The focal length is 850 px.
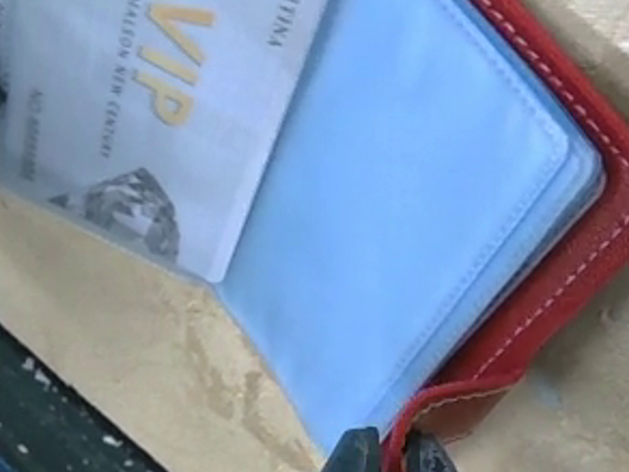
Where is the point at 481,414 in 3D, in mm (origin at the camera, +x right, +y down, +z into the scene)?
(33, 35, 161)

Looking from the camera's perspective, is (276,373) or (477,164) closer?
(477,164)

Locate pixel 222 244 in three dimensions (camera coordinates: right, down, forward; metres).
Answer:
(-0.019, 0.002, 0.188)

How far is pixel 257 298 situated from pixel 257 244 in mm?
13

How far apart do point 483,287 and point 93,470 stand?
182 millimetres

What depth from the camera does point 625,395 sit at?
0.147m

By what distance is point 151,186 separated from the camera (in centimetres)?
18.6

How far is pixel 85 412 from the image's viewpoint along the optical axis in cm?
27.0

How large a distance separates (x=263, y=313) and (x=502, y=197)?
72 millimetres

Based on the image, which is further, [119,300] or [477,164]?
[119,300]

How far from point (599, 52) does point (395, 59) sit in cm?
3.3

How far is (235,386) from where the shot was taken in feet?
0.720

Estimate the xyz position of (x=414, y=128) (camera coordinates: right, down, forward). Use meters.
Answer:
(0.017, -0.018, 0.144)

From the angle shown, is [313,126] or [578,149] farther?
[313,126]

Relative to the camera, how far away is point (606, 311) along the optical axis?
145 mm

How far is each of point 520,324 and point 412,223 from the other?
2.6 cm

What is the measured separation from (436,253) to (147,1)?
0.229ft

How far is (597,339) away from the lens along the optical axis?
148 millimetres

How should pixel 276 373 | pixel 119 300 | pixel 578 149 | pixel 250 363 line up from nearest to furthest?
pixel 578 149, pixel 276 373, pixel 250 363, pixel 119 300

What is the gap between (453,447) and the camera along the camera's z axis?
17.7 cm

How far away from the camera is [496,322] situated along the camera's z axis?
14.7 cm

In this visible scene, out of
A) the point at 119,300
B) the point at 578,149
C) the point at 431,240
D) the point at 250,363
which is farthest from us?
the point at 119,300

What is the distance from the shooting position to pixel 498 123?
13.1 centimetres
